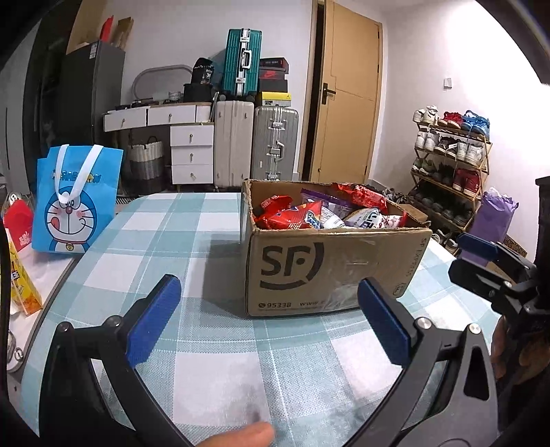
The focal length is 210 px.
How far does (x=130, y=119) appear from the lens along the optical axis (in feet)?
4.952

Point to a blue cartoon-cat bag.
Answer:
(76,199)

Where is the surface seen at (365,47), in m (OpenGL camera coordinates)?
(1.481, 2.569, -2.208)

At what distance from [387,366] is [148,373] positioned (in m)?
0.276

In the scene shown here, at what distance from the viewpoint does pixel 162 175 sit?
209.2cm

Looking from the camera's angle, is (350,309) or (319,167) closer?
(350,309)

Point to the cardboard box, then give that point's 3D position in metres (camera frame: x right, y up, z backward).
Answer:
[330, 268], at (0.067, -0.057, -0.221)

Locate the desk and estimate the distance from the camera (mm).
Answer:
[220,347], 210 mm

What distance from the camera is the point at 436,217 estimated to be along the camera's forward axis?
1683mm

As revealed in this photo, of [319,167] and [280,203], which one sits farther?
[319,167]

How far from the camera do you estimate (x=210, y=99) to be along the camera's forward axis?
1.769 metres

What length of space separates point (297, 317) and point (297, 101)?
2.775 meters

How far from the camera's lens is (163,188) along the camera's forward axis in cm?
213.8

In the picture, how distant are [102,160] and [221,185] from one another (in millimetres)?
1837

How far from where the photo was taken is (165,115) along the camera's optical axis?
166.5cm

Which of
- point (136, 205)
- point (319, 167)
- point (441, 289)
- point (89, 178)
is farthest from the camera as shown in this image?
point (319, 167)

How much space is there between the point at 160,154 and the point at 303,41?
2.321 m

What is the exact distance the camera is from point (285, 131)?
210.5cm

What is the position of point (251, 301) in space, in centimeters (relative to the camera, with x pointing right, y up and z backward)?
(-2.0, -9.9, -23.4)

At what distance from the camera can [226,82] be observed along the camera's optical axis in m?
1.832
